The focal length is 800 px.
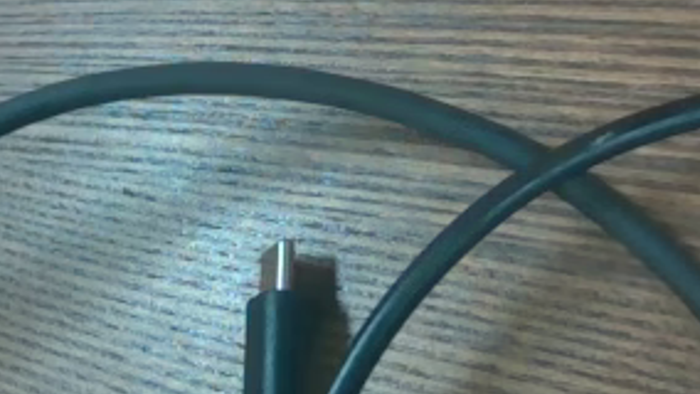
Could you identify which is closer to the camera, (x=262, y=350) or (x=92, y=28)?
(x=262, y=350)

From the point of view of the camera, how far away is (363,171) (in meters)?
0.110

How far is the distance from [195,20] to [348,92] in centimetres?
3.3

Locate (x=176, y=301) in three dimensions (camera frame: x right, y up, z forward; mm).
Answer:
(-26, -15, 116)

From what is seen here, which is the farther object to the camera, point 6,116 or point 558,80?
point 6,116

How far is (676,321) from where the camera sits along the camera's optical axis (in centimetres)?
9.0

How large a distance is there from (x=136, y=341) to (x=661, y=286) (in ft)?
0.237

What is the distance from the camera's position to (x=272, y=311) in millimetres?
102

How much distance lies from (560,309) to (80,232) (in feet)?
0.247

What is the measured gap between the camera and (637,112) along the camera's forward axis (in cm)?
9.8

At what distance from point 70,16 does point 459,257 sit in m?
0.086

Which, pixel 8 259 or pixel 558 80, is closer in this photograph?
pixel 558 80

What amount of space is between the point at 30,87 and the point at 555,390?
0.334ft

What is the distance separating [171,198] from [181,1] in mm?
33

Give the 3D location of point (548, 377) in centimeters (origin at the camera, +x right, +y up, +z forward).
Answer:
(2.3, -2.1, 9.4)

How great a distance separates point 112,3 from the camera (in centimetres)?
13.7

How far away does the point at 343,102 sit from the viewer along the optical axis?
11.2 centimetres

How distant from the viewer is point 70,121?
0.438 ft

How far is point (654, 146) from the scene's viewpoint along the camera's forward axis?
9.7 centimetres

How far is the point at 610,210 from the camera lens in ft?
0.307

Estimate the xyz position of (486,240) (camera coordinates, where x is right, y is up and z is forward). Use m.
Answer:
(0.017, -0.005, 0.101)
